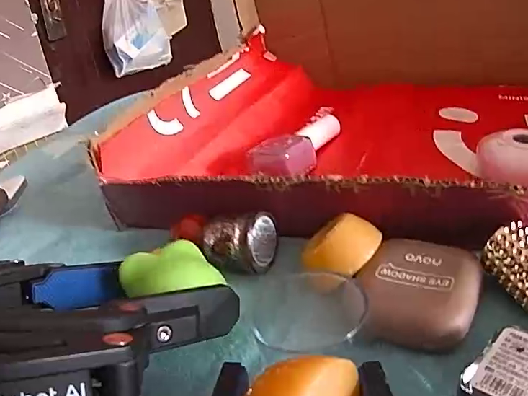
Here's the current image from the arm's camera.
width of the brown eyeshadow case: 1.8 inches
closer to viewer the brown eyeshadow case vs the cardboard box at pixel (524, 33): the brown eyeshadow case
